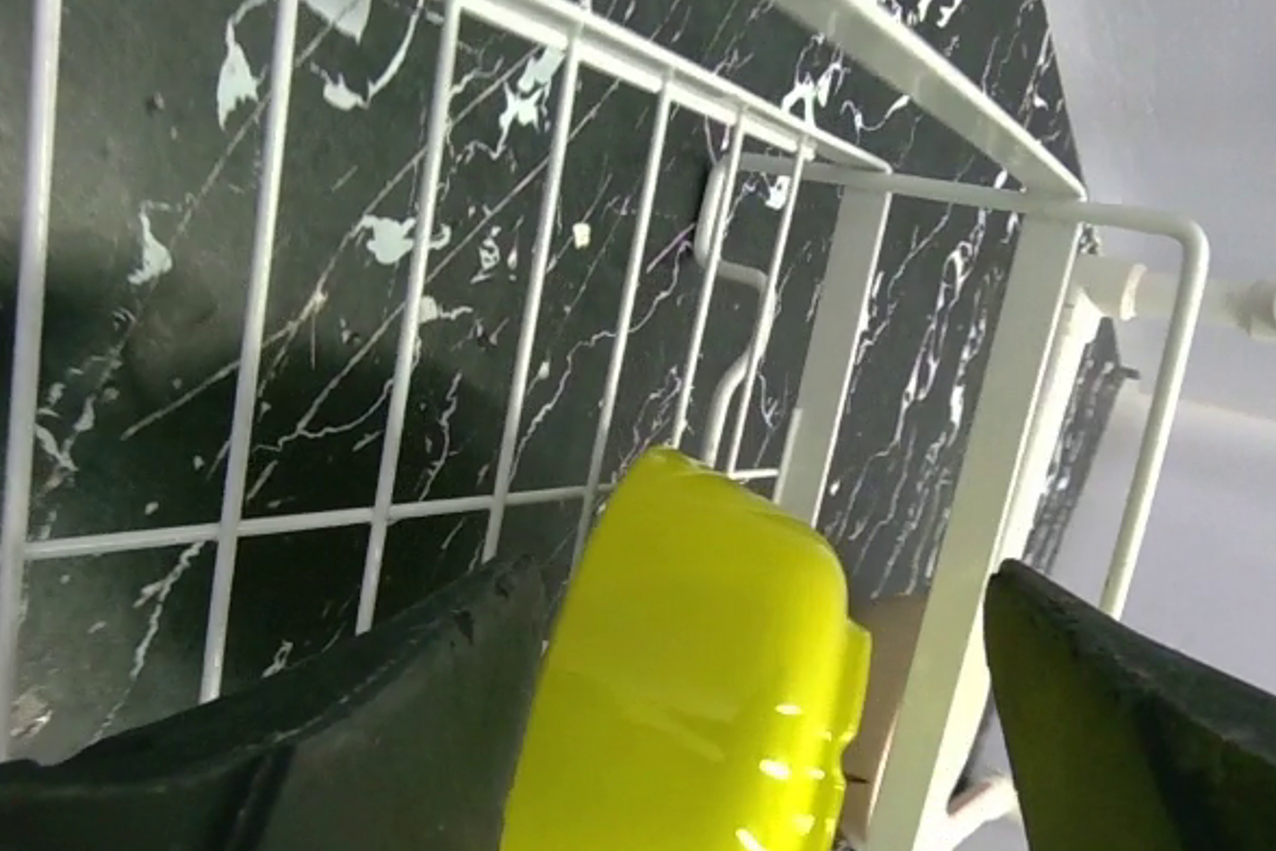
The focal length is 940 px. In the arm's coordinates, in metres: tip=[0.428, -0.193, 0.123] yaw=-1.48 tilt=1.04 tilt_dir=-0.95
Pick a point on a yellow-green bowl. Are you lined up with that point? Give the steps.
Yellow-green bowl: pixel (678, 743)
Spot straight below the gripper: (703, 557)
Error right in the image ~ -0.019 m
Error up in the image ~ -0.021 m
Image right, in the arm's axes = (cos(yaw), sin(yaw)) = (cos(-1.48), sin(-1.48)) = (0.091, -0.996)
Image up, in the arm's axes = (-sin(yaw), cos(yaw)) = (0.996, 0.091)
Move = error right * image right + error up * image up = -0.019 * (0.091, -0.996) + (-0.021) * (0.996, 0.091) = (-0.023, 0.017) m
Goal = tip + move = (0.428, -0.193) + (-0.023, 0.017) = (0.405, -0.176) m
Distance to move = sqrt((-0.023)**2 + 0.017**2) = 0.029 m
Lined up (within 0.02 m)? 0.029 >= 0.02, so no
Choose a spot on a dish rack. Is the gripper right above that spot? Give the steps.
Dish rack: pixel (1023, 437)
Spot straight below the gripper: (703, 557)
Error right in the image ~ 0.106 m
Error up in the image ~ -0.012 m (measured parallel to the ground, though from here the point appears above the landing spot)
Image right, in the arm's axes = (cos(yaw), sin(yaw)) = (cos(-1.48), sin(-1.48)) = (0.091, -0.996)
Image up, in the arm's axes = (-sin(yaw), cos(yaw)) = (0.996, 0.091)
Move = error right * image right + error up * image up = 0.106 * (0.091, -0.996) + (-0.012) * (0.996, 0.091) = (-0.002, -0.107) m
Goal = tip + move = (0.428, -0.193) + (-0.002, -0.107) = (0.426, -0.300) m
Distance to move = sqrt((-0.002)**2 + (-0.107)**2) = 0.107 m
Lined up (within 0.02 m)? 0.107 >= 0.02, so no
